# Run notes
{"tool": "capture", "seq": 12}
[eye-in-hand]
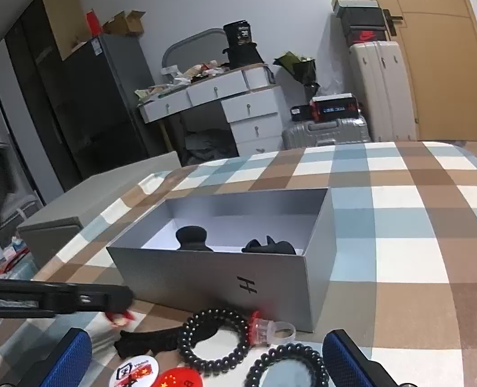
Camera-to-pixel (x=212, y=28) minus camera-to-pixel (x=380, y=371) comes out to 1.88 metres.
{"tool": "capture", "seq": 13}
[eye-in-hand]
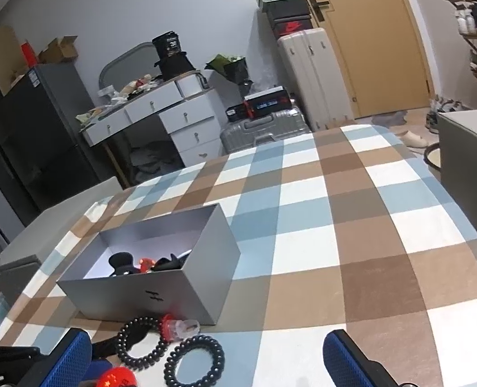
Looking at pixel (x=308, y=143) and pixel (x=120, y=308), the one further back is pixel (x=308, y=143).
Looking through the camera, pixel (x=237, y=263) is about 0.28 metres away.
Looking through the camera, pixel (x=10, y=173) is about 2.05 metres away.
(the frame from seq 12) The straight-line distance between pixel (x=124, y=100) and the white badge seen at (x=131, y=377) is 2.08 metres.
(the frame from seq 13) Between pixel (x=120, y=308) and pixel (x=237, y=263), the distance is 0.13 metres.
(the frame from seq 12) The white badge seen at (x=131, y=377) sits 0.15 metres from the camera.
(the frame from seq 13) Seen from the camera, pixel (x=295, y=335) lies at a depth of 0.18 metres.
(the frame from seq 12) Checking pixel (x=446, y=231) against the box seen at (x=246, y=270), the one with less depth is the box seen at (x=246, y=270).
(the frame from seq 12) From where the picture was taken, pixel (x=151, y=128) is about 2.09 metres away.
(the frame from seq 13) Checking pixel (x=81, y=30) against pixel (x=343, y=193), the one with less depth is pixel (x=343, y=193).
